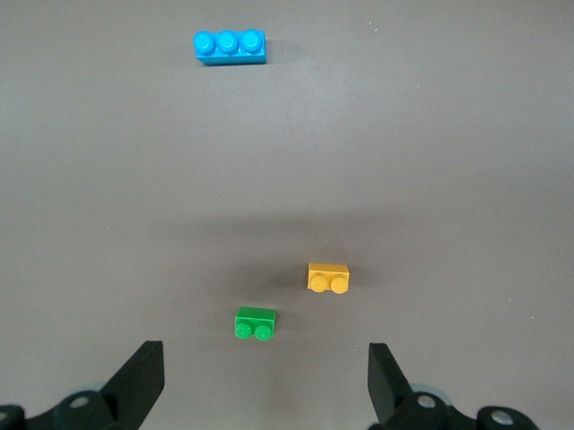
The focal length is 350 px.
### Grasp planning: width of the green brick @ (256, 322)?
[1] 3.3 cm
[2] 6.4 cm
2

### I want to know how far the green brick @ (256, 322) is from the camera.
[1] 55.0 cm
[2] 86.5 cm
1

